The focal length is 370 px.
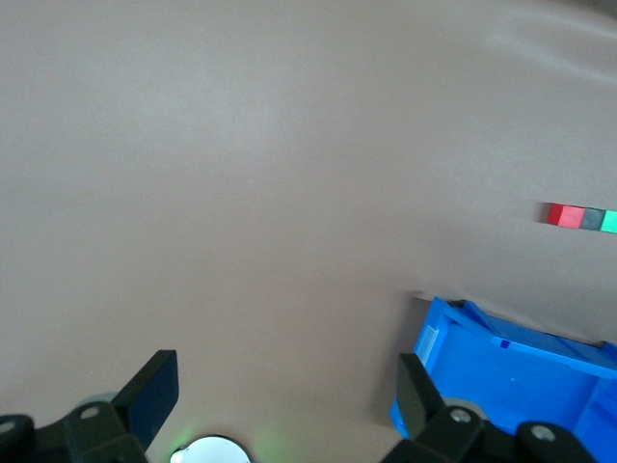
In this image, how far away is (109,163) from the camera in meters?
0.66

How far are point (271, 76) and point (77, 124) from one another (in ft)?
1.16

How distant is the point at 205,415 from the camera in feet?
2.42

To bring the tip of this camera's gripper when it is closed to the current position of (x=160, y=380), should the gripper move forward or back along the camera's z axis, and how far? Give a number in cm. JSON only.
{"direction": "back", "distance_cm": 3.0}

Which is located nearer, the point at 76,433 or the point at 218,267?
the point at 76,433

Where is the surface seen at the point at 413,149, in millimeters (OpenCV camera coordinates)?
(173, -147, 634)

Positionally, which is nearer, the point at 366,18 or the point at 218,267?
the point at 366,18

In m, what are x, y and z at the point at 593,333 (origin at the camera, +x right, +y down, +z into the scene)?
(0.510, 0.176, 0.669)

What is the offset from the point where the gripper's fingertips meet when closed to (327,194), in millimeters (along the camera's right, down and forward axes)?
(38, -134, 490)

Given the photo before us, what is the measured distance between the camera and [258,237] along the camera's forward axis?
26.47 inches

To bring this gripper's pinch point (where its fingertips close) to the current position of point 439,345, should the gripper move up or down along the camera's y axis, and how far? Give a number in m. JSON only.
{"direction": "down", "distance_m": 0.119}

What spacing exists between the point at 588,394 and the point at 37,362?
1.05 m

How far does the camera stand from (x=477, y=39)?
599 mm

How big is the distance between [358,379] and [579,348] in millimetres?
381

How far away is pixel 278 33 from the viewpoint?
608 millimetres

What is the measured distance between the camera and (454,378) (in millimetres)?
693

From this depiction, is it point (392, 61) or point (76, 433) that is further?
point (392, 61)

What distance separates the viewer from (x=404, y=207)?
2.142ft

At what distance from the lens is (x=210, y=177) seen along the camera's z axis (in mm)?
658

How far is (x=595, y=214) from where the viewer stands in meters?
0.60

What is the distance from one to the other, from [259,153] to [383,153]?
212 millimetres

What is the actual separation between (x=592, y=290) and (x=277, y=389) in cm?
60.3

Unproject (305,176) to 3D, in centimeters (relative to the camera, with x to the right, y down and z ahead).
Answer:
(-1.1, -10.3, 65.0)

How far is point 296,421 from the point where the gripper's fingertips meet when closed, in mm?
642

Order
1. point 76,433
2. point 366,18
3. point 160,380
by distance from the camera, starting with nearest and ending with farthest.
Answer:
1. point 76,433
2. point 160,380
3. point 366,18

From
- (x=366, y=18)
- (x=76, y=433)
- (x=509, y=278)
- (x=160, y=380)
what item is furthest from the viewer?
(x=509, y=278)

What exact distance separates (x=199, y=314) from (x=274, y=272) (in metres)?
0.17
